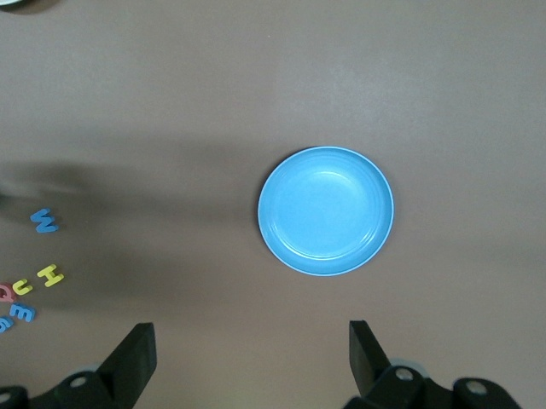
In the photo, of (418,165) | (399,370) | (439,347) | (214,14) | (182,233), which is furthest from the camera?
(439,347)

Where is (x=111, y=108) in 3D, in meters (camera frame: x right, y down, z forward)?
(-0.238, -0.142, 0.478)

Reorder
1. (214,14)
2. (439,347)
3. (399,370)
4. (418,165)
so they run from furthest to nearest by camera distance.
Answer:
1. (439,347)
2. (418,165)
3. (214,14)
4. (399,370)

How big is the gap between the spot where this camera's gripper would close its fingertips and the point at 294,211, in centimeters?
34.3

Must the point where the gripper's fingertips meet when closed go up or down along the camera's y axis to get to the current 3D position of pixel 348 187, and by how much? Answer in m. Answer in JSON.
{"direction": "up", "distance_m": 0.086}

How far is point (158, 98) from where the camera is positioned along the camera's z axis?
1.549ft

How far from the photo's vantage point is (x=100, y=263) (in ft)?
1.775

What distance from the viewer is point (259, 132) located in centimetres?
47.9

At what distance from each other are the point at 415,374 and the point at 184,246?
465 mm

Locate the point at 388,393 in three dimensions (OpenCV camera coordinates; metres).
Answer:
(0.033, 0.055, 0.095)

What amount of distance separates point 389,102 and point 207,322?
1.485 ft

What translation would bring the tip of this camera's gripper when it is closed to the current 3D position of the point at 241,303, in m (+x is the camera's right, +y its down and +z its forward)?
(-0.046, 0.104, 0.386)

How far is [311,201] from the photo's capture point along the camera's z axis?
0.496m

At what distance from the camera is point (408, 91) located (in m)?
0.458

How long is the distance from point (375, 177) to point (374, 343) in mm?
379

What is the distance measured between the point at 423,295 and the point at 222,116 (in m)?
0.425

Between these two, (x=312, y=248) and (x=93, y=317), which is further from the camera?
(x=93, y=317)

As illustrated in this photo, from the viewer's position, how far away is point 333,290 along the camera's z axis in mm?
539

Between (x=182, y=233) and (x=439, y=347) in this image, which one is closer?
(x=182, y=233)

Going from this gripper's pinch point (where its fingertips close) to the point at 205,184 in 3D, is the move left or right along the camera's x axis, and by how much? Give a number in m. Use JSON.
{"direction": "left", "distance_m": 0.095}

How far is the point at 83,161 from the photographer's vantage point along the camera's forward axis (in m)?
0.499

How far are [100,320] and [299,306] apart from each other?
34.5 cm

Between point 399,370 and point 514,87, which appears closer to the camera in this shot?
point 399,370

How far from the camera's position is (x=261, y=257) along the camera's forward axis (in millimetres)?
528

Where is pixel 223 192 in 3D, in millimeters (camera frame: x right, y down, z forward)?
(-79, -21, 503)

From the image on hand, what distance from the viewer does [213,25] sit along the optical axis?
1.462ft

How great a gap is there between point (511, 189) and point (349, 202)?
0.792ft
